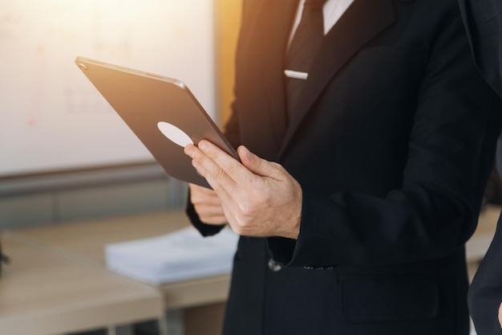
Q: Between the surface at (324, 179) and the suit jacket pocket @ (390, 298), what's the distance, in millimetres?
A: roughly 193 mm
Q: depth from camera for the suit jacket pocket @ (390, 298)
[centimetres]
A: 184.1 cm, roughly.
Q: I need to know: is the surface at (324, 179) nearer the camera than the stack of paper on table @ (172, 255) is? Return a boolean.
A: True
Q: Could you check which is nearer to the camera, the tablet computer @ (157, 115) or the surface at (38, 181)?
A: The tablet computer @ (157, 115) is closer.
